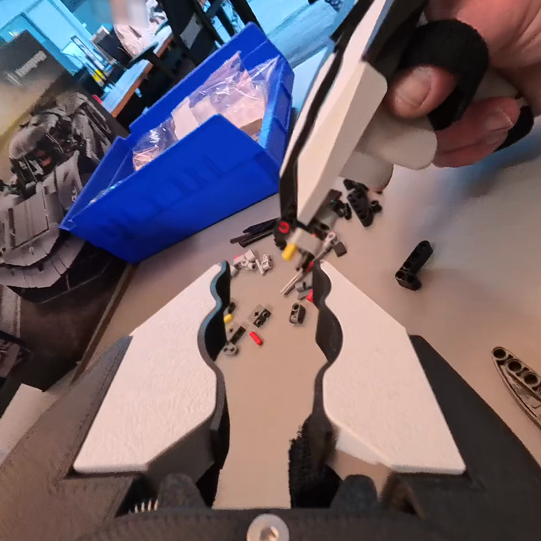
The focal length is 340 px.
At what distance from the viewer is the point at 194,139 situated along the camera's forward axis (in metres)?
0.326

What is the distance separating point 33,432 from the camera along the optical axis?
6.5cm

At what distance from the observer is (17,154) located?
436 millimetres

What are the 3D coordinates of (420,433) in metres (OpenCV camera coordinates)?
(0.030, 0.033, 0.065)

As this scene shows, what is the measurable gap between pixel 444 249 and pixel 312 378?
116 mm

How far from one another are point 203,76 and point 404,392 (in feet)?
1.694

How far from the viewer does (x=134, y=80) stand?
7.004ft

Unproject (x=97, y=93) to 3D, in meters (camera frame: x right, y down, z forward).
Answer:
(-1.772, -1.792, 3.707)

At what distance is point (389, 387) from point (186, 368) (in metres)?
0.048

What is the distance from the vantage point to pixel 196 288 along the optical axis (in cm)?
11.4

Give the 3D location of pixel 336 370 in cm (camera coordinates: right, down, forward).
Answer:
(1.6, 2.4, 8.0)

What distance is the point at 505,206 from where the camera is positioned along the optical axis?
209mm

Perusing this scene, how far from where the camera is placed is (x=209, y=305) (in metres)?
0.104

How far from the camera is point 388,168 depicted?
20.0 centimetres

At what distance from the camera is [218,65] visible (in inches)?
18.67

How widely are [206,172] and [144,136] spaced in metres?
0.267

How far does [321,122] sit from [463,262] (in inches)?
4.79

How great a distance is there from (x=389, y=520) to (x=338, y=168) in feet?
0.426
